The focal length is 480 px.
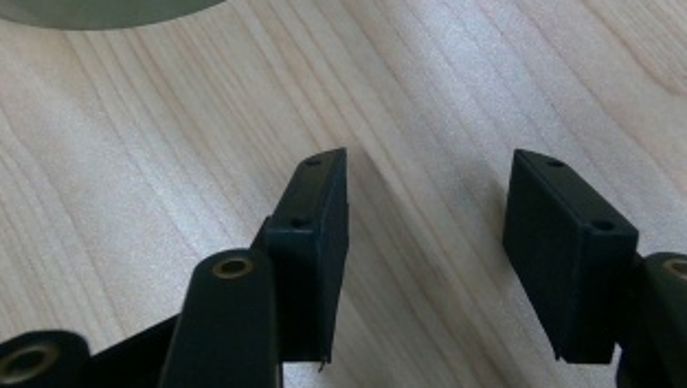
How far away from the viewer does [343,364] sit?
0.355 feet

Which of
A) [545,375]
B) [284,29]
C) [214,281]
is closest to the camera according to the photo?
[214,281]

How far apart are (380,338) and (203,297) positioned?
56 millimetres

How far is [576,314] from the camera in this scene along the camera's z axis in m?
0.071

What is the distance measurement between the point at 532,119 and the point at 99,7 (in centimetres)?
11.0

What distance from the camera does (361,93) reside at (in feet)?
0.391

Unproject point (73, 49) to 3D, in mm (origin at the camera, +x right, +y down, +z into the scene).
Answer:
(-71, -39, 130)

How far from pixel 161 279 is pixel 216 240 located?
0.051ft

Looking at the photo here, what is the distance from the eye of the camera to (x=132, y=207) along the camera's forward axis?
0.120 m

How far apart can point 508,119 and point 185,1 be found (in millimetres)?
87

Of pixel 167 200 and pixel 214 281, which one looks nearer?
pixel 214 281

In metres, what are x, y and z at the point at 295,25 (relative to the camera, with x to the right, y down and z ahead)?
(-0.013, -0.045, 0.124)

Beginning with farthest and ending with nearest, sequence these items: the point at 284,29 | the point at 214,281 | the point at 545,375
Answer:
1. the point at 284,29
2. the point at 545,375
3. the point at 214,281

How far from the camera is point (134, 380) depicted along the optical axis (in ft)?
0.214

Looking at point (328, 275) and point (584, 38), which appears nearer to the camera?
point (328, 275)

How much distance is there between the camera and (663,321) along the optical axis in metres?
0.057

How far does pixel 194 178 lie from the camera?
0.120 m

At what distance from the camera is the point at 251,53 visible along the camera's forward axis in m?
0.124

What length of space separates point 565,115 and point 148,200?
0.342ft

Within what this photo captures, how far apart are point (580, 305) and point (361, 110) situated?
0.069 meters

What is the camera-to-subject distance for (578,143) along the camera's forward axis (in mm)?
111

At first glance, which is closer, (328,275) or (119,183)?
(328,275)

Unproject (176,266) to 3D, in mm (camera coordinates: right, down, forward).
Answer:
(-39, 17, 117)
